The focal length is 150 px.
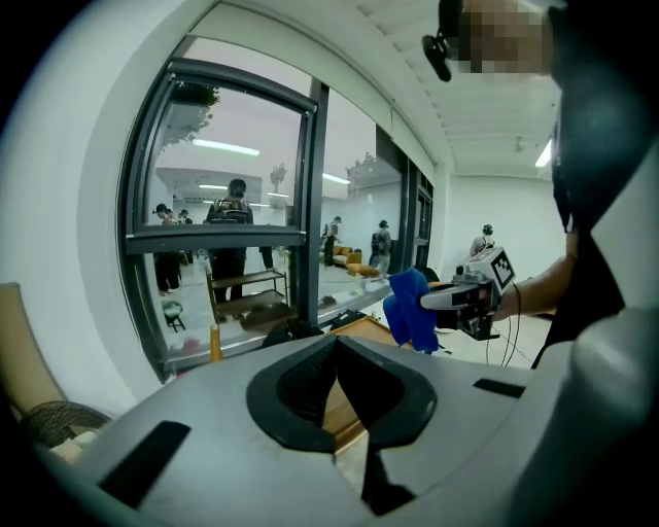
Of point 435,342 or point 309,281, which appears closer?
point 435,342

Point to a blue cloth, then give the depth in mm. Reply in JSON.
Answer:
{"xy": [412, 309], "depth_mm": 228}

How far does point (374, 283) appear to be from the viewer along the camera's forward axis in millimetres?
1923

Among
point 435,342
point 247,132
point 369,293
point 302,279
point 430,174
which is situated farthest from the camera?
point 430,174

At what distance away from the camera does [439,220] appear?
247.0 cm

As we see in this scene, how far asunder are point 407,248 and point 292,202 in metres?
1.77

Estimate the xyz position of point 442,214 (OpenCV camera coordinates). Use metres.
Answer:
(1.990, -0.841, 2.426)

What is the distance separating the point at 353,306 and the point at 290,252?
79.9 cm

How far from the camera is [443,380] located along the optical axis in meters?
0.04

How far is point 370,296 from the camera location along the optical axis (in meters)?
1.66

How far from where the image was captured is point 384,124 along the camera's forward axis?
1.13 meters

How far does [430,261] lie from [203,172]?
10.576 feet

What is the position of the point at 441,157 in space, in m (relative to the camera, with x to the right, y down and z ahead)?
(1.965, -1.868, 2.170)

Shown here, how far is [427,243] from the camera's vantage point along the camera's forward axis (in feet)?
8.58

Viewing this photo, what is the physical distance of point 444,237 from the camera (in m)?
2.49

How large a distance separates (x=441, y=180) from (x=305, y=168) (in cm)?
282.4

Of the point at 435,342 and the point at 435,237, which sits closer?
the point at 435,342

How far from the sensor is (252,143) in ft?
2.07
